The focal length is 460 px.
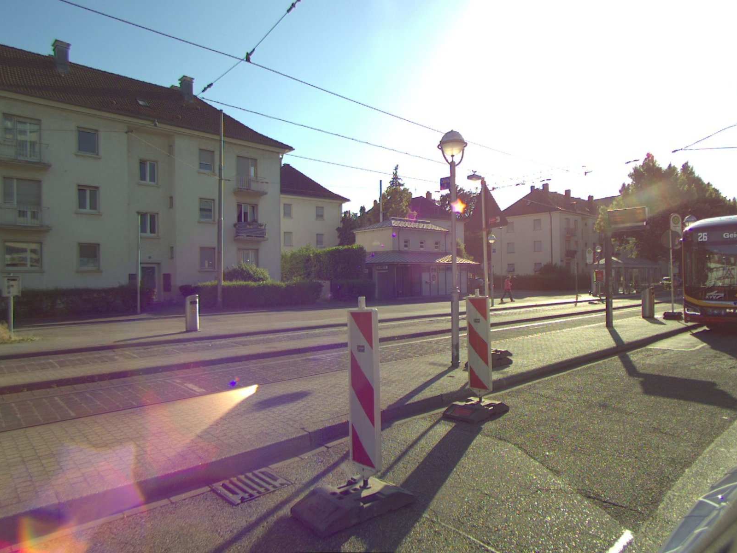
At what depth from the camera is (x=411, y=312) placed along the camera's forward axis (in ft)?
64.2

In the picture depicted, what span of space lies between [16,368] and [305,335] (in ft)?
21.5

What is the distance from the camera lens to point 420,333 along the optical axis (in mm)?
12506

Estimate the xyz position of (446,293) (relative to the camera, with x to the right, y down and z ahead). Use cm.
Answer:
(618, 133, 3691)

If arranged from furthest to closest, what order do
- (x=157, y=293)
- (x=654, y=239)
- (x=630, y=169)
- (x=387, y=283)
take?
(x=630, y=169), (x=654, y=239), (x=387, y=283), (x=157, y=293)

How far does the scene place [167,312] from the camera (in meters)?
21.0

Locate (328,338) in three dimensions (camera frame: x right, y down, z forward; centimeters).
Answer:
(-100, 145, 1120)

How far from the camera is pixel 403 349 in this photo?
999 cm

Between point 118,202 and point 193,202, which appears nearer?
point 118,202

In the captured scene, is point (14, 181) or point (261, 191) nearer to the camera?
point (14, 181)

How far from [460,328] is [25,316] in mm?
17109

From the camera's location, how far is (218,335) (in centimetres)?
1266

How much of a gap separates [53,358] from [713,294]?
54.2 feet

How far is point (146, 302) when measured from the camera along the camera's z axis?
21545 mm

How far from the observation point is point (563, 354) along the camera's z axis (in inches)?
328

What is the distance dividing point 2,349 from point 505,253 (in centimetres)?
6403

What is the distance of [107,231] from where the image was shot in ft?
77.2

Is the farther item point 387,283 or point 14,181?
point 387,283

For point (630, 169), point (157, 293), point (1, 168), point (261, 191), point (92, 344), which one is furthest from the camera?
point (630, 169)

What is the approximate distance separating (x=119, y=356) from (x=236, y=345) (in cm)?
248

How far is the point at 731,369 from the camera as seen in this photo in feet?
25.0

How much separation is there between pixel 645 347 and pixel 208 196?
2424cm

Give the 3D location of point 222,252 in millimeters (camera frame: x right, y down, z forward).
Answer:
(-9106, -1416, 28071)
